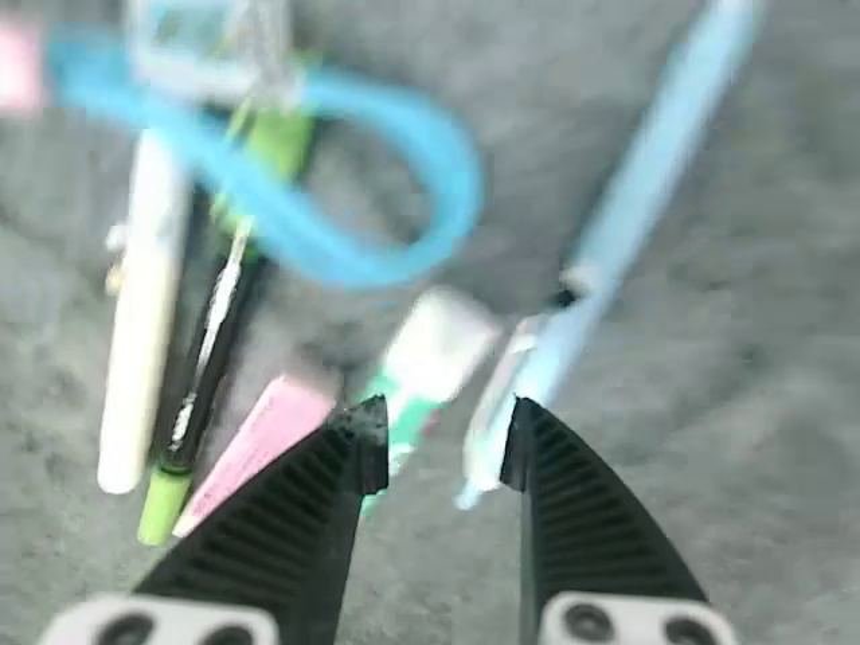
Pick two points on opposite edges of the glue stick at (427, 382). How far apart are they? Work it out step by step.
Actual size ≈ 2.3 cm
Edges: (384, 349), (451, 401)
Size in pixels = √((451 - 384)² + (401 - 349)²) = 85 px
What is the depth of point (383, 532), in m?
0.181
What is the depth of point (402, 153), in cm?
14.4
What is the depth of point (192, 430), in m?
0.159
